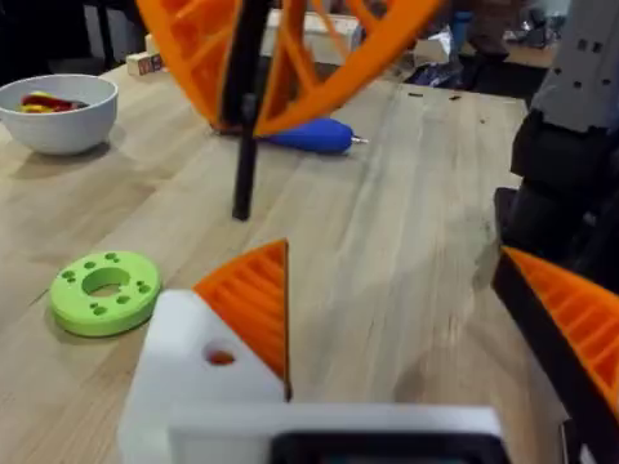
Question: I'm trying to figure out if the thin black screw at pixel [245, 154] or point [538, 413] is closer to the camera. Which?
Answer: thin black screw at pixel [245, 154]

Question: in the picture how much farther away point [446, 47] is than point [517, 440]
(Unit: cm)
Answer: 136.5

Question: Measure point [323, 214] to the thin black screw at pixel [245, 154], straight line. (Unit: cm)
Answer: 39.2

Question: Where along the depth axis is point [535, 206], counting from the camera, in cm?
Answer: 46.2

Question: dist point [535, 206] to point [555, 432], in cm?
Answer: 21.5

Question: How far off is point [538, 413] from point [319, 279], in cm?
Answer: 19.8

